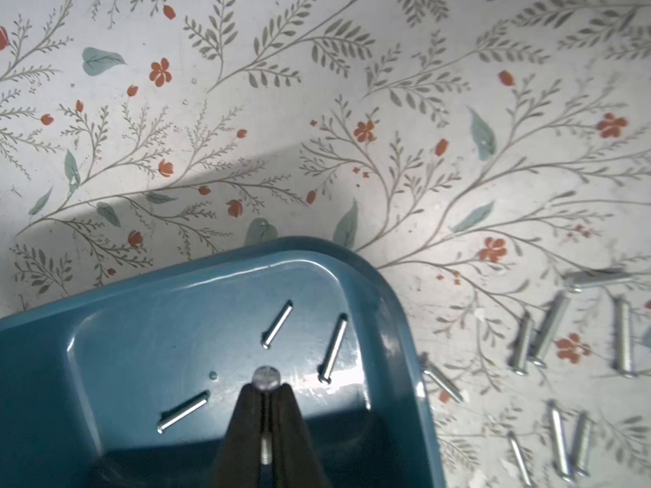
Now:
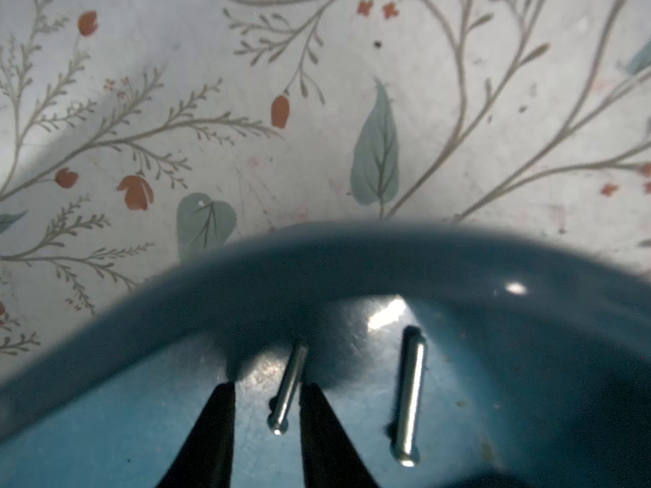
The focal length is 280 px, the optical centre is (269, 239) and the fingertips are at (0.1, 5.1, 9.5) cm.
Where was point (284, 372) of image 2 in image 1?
[275, 318]
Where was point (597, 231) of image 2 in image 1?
[432, 294]
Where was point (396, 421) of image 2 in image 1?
[324, 362]
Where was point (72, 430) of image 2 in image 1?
[150, 319]
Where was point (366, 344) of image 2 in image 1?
[319, 314]
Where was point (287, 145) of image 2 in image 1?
[309, 212]
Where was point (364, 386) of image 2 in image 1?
[312, 338]
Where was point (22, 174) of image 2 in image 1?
[183, 181]
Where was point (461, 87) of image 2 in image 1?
[387, 214]
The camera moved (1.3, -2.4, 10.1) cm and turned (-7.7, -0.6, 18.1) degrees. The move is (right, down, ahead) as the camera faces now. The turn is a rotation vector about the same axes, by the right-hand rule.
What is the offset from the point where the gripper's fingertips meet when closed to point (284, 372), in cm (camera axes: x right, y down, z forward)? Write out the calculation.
Same point in image 1: (275, 318)
Lens distortion: small
With the camera's turn undone = (275, 318) rotated by (7.7, 0.6, -18.1) degrees = (295, 273)
Disparity in y = 273 − 372 = -99 px
Pixels from centre = 273 − 239 = 34 px
Depth = (focal length × move down − pixels from centre × move ahead) / disparity = (280 × (-2.4) − 34 × 10.1) / (-99) = (-672 − 343.4) / (-99) = -1015.4 / (-99) = 10.3 cm
Right of the camera ≈ 0.5 cm
Down from the camera ≈ 4.6 cm
Offset = (right, down, depth) − fingertips = (0.5, 4.6, 10.3) − (0.1, 5.1, 9.5) = (0.4, -0.5, 0.8) cm
Would closing now pinch that exact spot? maybe
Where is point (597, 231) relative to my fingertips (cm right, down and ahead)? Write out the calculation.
Same point in image 1: (432, 294)
Lens distortion: small
With the camera's turn undone = (432, 294) rotated by (7.7, 0.6, -18.1) degrees = (438, 203)
Disparity in x = 438 − 597 = -159 px
Pixels from centre = 438 − 269 = 169 px
Depth = (focal length × move right − pixels from centre × move ahead) / disparity = (280 × 1.3 − 169 × 10.1) / (-159) = (364 − 1706.9) / (-159) = -1342.9 / (-159) = 8.4 cm
Right of the camera = (x − centre x) × depth / focal length = (597 − 269) × 8.4 / 280 = 9.8 cm
Down from the camera = (y − centre y) × depth / focal length = (231 − 239) × 8.4 / 280 = -0.2 cm
Offset = (right, down, depth) − fingertips = (9.8, -0.2, 8.4) − (0.1, 5.1, 9.5) = (9.7, -5.3, -1.1) cm
Would closing now pinch that exact spot? no
